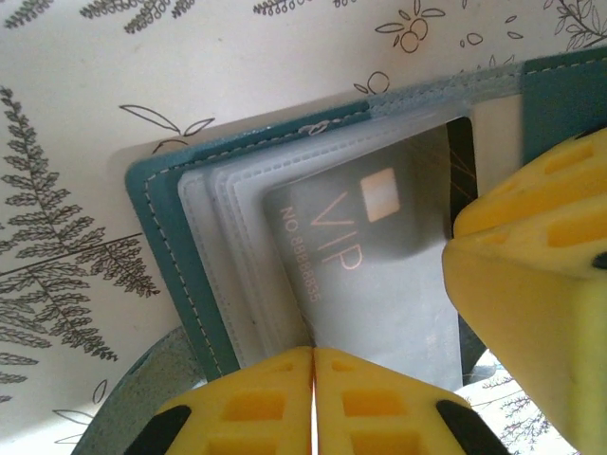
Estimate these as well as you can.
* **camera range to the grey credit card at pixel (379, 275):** 9.4 cm
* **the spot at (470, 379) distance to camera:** 12.2 cm
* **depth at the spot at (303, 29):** 8.1 cm
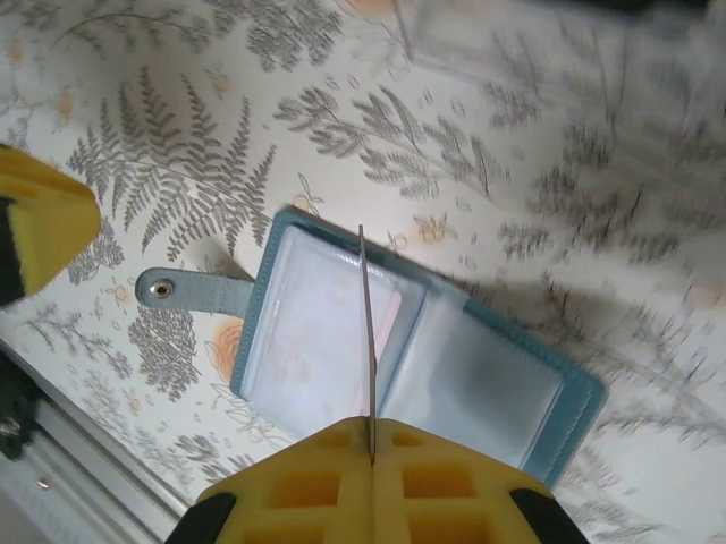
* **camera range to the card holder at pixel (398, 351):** 18.5 cm
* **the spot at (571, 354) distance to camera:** 16.6 cm
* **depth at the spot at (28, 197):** 15.0 cm
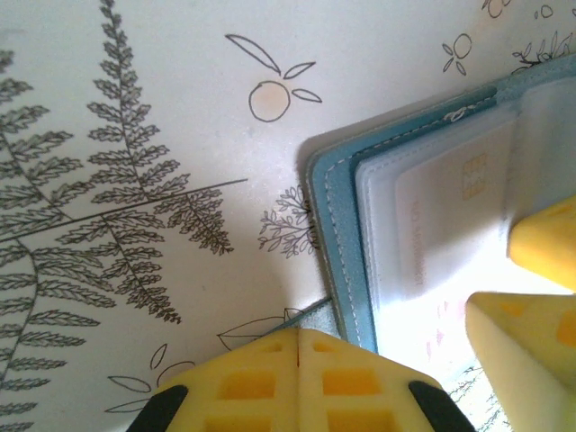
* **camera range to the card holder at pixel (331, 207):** 7.7 cm
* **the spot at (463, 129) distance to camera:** 8.6 cm
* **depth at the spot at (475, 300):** 8.4 cm
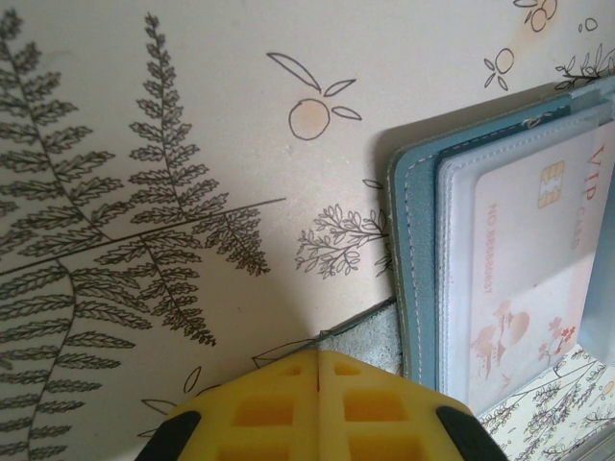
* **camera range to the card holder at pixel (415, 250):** 8.8 cm
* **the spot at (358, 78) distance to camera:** 7.4 cm
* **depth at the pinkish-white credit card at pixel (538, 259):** 10.8 cm
